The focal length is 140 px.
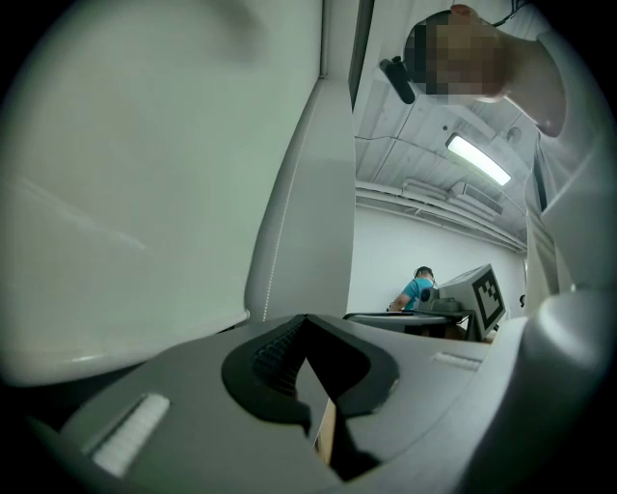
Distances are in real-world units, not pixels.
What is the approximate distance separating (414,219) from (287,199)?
263.4 cm

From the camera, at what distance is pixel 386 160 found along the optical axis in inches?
65.63

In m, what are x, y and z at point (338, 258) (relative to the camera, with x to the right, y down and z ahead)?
(0.073, 0.029, 0.319)

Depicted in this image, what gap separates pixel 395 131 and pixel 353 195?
169.6 cm

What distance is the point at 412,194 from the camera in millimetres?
1693

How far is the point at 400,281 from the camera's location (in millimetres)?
1887

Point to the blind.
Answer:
(145, 193)

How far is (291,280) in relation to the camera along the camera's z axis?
0.307 m

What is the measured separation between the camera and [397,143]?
1374 mm

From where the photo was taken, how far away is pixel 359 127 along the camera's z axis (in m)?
1.183

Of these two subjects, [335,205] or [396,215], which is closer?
[335,205]

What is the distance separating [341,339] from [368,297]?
2.075 metres

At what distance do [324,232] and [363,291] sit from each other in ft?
6.008

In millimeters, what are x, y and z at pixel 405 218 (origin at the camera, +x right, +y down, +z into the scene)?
(1677, -448, 2160)

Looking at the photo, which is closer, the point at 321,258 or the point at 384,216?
the point at 321,258

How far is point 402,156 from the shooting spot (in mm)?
1523

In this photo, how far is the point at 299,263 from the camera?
31.7 cm

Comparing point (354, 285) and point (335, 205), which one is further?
point (354, 285)
